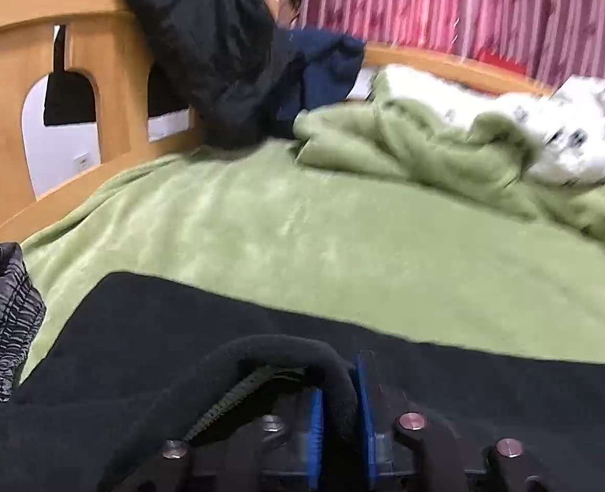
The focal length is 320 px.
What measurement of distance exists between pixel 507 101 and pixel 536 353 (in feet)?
1.373

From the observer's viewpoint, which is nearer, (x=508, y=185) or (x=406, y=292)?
(x=406, y=292)

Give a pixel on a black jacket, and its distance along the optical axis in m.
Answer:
(200, 50), 0.442 m

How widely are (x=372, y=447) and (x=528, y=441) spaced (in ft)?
0.522

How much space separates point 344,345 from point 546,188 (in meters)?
0.475

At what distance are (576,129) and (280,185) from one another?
512mm

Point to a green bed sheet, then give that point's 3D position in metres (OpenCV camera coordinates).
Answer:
(293, 231), at (-0.010, -0.016, 0.363)

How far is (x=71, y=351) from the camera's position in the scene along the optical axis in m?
0.184

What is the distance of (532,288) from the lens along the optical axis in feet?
0.923

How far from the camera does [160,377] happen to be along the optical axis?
0.178 m

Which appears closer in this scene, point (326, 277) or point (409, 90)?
point (326, 277)

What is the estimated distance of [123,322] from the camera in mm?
212

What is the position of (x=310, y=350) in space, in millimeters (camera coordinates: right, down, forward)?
(2, 38, 110)

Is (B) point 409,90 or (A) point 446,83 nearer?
(B) point 409,90

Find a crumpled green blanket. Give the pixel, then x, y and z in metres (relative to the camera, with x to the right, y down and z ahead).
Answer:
(422, 143), at (0.191, -0.171, 0.475)

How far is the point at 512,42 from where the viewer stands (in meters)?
1.415

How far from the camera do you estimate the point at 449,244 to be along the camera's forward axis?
1.148 ft

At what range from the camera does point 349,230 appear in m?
0.369

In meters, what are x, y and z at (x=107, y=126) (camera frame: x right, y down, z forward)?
(-0.323, -0.202, 0.424)

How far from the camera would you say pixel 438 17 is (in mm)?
1525
